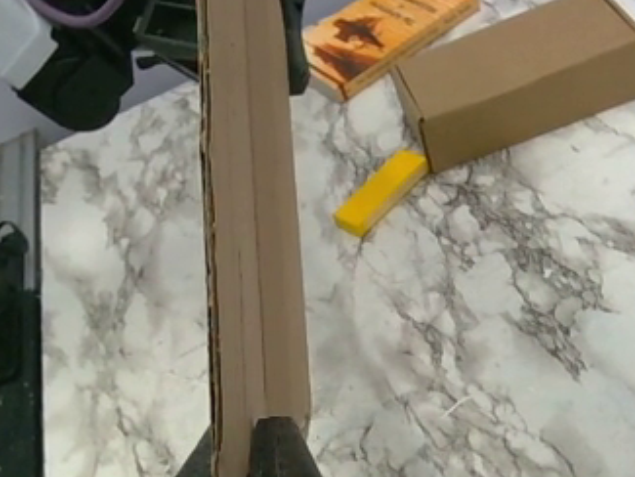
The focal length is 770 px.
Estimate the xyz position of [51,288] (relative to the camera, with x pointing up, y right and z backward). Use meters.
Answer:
(-0.047, -0.249, -0.711)

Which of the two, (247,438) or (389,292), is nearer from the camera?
(247,438)

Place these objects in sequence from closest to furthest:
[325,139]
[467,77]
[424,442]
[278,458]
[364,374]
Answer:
[278,458] < [424,442] < [364,374] < [467,77] < [325,139]

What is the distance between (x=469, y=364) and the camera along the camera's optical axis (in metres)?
0.509

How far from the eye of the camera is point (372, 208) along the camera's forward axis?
626 mm

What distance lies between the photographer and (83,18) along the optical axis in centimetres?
52.0

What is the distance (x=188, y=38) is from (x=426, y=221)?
246mm

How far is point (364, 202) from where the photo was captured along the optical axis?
0.632 metres

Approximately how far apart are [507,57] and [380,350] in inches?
10.53

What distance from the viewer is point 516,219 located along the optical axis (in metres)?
0.587

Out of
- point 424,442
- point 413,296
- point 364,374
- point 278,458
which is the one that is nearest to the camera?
point 278,458

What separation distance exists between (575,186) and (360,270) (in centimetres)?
17.3

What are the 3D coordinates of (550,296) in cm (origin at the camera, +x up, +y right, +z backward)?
(-4.0, 15.8, -52.8)

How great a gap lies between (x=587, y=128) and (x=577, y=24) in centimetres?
8.3

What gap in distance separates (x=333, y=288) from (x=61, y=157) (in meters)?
0.423

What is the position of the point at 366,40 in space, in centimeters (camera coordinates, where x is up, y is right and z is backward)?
(19.2, 4.7, -78.7)

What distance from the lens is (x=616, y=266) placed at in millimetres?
529

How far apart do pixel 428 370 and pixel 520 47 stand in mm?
287

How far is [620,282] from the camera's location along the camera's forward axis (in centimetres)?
51.9

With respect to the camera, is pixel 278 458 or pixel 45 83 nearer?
pixel 278 458

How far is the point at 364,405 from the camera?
20.14 inches

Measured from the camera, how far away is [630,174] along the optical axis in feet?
1.914

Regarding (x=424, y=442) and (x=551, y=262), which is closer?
(x=424, y=442)
